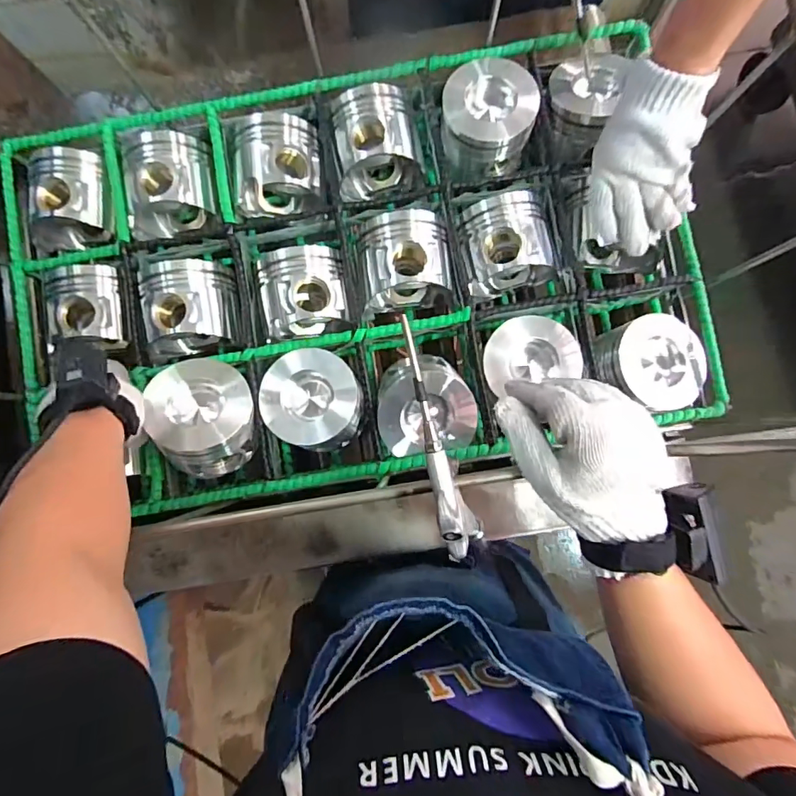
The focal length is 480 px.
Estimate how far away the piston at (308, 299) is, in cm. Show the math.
Endpoints: (295, 245), (309, 337)
Actual size ≈ 11.4 cm
Apparent size = √((309 - 295)² + (337 - 245)²) = 93 px
Distance = focal length · actual size / apparent size = 480 · 11.4 / 93 = 58.8 cm
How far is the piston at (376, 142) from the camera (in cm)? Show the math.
Endpoints: (375, 82), (375, 203)
Actual size ≈ 15.2 cm
Apparent size = 203 - 82 = 121 px
Distance = focal length · actual size / apparent size = 480 · 15.2 / 121 = 60.3 cm
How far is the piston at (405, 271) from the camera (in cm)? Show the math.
Endpoints: (405, 208), (405, 312)
Actual size ≈ 12.7 cm
Apparent size = 312 - 208 = 104 px
Distance = focal length · actual size / apparent size = 480 · 12.7 / 104 = 58.6 cm
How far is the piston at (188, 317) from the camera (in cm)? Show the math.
Endpoints: (188, 258), (188, 357)
Actual size ≈ 12.5 cm
Apparent size = 357 - 258 = 99 px
Distance = focal length · actual size / apparent size = 480 · 12.5 / 99 = 60.6 cm
